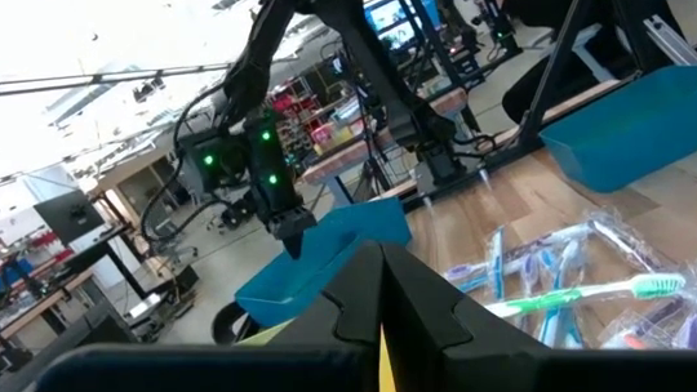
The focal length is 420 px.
Which is closer to the camera if you compare pixel [621, 112] and pixel [83, 67]?
(A) pixel [83, 67]
(B) pixel [621, 112]
B
Need depth of pixel [49, 141] from the camera.
(A) 121.3 centimeters
(B) 441.5 centimeters
(C) 231.4 centimeters
B
From the camera's point of view, is pixel [22, 136] or pixel [399, 310] farther away?
(A) pixel [22, 136]
(B) pixel [399, 310]
A
I want to know how far pixel [586, 108] is from the camera.
(A) 99.3 centimeters
(B) 59.3 centimeters
B
Taking 15 centimeters as the threshold, is pixel [425, 324] beyond it from the camera?
(A) Yes
(B) No
B
Can you estimate how far pixel [83, 67] is from pixel [22, 136]?
(A) 193.3 centimeters
(B) 94.9 centimeters
B
